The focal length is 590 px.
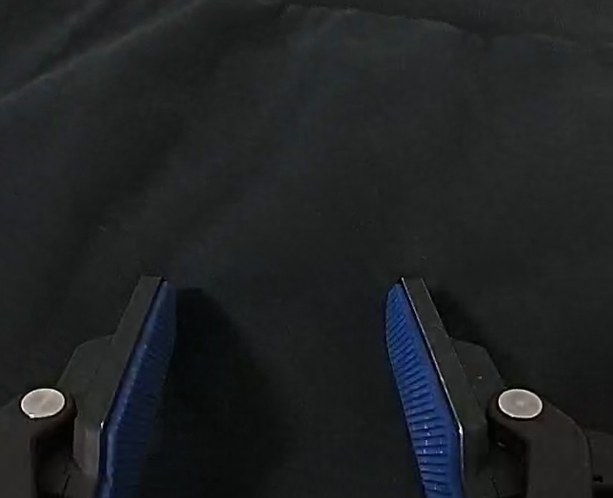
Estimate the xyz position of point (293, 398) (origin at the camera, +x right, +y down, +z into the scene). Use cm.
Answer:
(-0.3, 3.4, 12.8)

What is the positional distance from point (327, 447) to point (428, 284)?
0.146ft

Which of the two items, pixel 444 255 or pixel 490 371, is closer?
pixel 490 371

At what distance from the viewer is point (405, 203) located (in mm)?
150

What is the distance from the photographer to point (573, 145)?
0.157 meters

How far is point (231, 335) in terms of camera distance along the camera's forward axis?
13.6 centimetres

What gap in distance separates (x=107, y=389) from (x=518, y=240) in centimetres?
10.4

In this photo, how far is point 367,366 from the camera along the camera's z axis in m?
0.130

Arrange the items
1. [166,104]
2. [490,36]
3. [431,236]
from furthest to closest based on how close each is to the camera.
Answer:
[490,36], [166,104], [431,236]

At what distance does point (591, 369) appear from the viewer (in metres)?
0.126

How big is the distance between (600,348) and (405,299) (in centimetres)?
5.3

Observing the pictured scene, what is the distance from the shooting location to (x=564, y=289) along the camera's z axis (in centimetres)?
13.6

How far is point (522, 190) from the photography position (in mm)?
151

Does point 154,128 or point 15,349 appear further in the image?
point 154,128

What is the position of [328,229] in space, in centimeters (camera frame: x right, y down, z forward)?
(0.6, -0.5, 14.8)

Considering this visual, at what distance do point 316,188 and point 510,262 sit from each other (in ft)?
0.176

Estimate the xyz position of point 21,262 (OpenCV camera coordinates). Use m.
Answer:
(-0.074, 0.006, 0.142)

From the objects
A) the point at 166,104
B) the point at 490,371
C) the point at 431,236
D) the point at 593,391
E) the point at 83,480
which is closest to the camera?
the point at 83,480

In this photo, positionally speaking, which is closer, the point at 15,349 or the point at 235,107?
the point at 15,349

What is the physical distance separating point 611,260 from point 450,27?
0.100 meters

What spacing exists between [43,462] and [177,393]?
0.058 metres

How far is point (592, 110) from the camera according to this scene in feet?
0.538

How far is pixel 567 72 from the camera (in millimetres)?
174
